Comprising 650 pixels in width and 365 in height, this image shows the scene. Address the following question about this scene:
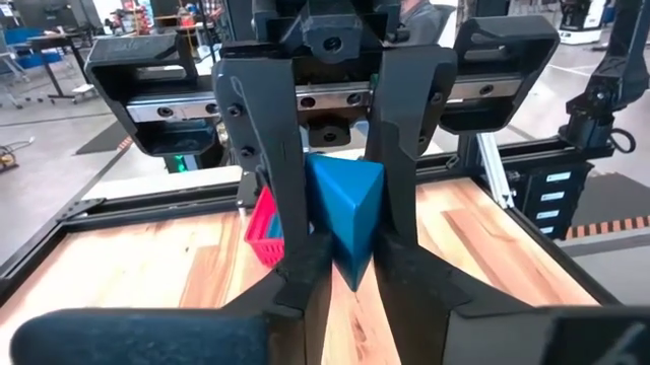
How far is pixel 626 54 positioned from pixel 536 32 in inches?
22.31

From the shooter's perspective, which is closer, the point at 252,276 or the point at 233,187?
the point at 252,276

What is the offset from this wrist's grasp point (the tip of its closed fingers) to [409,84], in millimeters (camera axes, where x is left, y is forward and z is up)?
(-19, 8, 55)

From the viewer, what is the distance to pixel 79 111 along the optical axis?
462.5 centimetres

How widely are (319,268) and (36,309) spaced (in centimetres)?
53.6

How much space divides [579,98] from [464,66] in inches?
24.03

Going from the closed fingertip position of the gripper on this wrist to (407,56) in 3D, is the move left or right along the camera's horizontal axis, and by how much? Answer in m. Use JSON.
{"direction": "right", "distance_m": 0.018}

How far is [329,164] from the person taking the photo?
107 mm

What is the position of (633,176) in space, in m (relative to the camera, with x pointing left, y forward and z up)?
(-1.874, 1.994, 0.052)

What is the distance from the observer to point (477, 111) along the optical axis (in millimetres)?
174

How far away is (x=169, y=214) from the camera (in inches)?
22.85

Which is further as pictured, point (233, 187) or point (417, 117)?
point (233, 187)

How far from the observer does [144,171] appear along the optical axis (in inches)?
109.69

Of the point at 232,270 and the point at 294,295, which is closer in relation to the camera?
the point at 294,295

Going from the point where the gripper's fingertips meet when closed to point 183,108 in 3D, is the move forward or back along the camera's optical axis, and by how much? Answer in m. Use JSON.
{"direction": "forward", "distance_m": 0.029}

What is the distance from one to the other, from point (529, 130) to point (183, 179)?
272.9 centimetres

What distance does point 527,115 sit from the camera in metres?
2.88

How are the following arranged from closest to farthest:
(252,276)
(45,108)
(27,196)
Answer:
(252,276), (27,196), (45,108)

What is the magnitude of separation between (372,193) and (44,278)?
587mm

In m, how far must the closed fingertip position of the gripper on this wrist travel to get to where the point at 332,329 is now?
0.29

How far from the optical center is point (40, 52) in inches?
180.38

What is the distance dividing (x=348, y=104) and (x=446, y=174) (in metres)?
0.51

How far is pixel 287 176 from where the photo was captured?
0.11m

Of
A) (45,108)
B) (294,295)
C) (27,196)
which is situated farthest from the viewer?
(45,108)

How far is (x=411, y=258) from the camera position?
0.262 ft

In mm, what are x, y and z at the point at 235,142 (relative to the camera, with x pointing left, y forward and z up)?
(39, 138, 18)

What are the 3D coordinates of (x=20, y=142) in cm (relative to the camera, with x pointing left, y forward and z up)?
(347.4, 369.3, 48.8)
